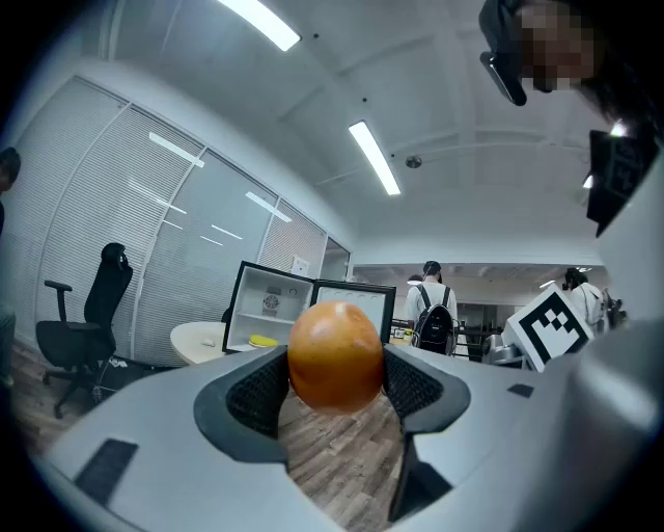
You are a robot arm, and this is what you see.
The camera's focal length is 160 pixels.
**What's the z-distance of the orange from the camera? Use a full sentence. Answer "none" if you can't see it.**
The photo places the orange at a depth of 0.08 meters.

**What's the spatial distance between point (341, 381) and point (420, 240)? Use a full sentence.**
The estimated distance from point (420, 240) to point (341, 381) is 2.75 meters.

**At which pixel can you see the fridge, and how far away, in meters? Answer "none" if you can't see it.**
(273, 307), 0.90 meters

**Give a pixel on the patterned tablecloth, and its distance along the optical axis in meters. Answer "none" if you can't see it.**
none

